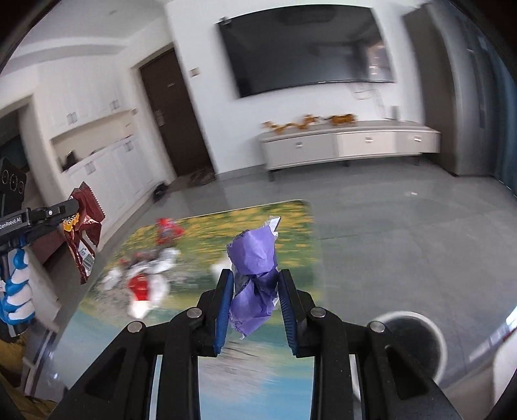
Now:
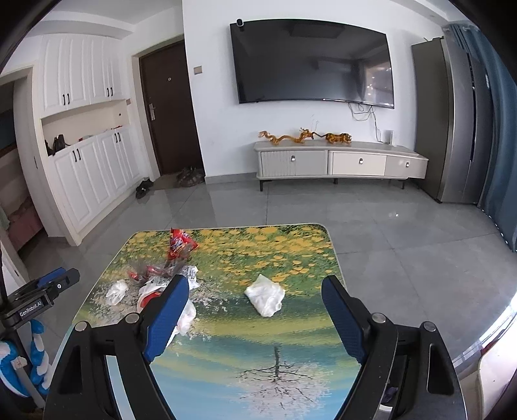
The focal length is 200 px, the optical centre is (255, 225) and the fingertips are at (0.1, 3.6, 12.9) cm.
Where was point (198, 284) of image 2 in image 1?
[175, 264]
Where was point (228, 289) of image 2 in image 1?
[202, 267]
